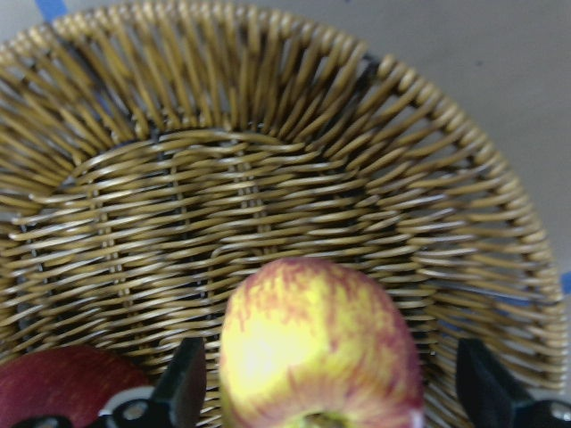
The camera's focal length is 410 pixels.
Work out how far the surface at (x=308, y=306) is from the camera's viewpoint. 130 mm
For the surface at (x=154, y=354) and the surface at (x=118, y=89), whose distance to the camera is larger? The surface at (x=154, y=354)
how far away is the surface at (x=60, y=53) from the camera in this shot 140 mm
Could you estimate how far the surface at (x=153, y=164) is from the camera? 167 mm
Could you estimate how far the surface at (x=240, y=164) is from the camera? 170 mm
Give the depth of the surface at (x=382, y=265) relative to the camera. 177 mm
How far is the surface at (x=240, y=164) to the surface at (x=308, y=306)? 68 mm
